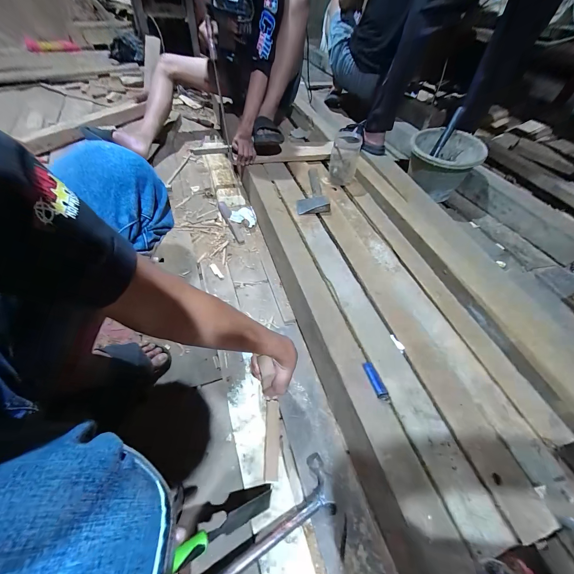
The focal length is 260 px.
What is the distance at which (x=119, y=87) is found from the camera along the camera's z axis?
1699mm

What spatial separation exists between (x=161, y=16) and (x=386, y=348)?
256.3cm

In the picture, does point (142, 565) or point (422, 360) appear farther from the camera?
point (422, 360)

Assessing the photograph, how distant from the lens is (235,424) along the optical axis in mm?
565

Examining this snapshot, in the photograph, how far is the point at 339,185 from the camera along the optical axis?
38.25 inches

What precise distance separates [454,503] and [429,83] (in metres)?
2.324

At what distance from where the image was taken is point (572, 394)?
517 millimetres

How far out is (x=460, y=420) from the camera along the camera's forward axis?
0.473 meters

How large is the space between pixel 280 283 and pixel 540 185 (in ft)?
4.059

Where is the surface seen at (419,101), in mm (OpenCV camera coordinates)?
(833, -1167, 1631)

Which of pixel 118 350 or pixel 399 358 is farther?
pixel 118 350

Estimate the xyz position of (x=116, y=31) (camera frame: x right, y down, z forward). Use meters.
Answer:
(-1.163, -1.734, 1.804)

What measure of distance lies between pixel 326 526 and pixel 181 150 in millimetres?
1559

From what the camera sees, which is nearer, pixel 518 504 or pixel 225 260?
pixel 518 504

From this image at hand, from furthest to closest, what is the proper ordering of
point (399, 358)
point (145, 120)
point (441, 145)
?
point (145, 120) → point (441, 145) → point (399, 358)

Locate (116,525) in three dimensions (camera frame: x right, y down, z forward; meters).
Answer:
(-0.093, 0.131, 0.140)

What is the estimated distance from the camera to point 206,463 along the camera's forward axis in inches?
20.67

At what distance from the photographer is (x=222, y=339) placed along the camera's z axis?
1.277 feet

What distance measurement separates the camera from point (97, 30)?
1.831m

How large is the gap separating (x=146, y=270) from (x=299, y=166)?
0.884 meters

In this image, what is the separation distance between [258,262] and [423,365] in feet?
1.863

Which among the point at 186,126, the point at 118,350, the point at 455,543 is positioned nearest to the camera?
the point at 455,543

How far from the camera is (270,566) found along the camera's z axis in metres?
0.433
